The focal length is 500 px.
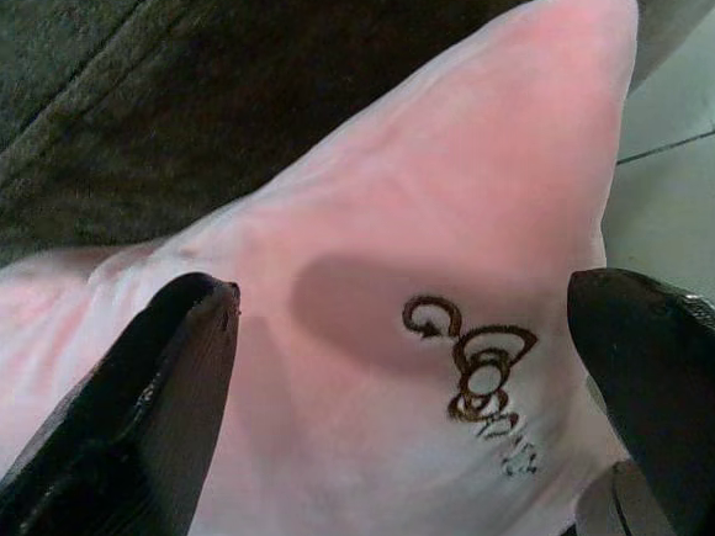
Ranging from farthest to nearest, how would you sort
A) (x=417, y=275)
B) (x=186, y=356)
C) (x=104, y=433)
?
(x=417, y=275) > (x=186, y=356) > (x=104, y=433)

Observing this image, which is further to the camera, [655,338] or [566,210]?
[566,210]

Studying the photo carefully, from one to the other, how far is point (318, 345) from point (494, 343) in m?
0.05

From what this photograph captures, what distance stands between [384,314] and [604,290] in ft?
0.16

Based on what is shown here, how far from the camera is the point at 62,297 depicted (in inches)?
6.98

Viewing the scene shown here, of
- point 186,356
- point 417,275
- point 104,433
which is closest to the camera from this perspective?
point 104,433

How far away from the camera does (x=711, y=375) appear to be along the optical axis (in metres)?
0.07

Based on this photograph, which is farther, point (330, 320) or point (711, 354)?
point (330, 320)

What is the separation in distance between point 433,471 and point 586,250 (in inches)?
2.78

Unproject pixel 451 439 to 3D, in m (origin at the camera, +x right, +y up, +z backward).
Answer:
(0.024, -0.044, -0.129)

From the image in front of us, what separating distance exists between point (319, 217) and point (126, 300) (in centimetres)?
8.0

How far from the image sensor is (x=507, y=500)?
150 mm

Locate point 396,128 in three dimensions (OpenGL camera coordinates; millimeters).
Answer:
(10, 36, -128)

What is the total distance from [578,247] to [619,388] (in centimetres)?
3.4

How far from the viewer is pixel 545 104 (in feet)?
0.38

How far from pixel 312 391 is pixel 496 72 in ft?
0.30

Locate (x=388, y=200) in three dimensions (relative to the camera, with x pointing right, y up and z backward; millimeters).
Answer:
(8, 16, -120)

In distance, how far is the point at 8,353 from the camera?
178mm

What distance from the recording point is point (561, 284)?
0.13 meters

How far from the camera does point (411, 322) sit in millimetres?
117

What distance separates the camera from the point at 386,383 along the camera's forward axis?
0.12 m

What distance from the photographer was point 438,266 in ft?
0.38

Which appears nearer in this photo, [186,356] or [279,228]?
[186,356]
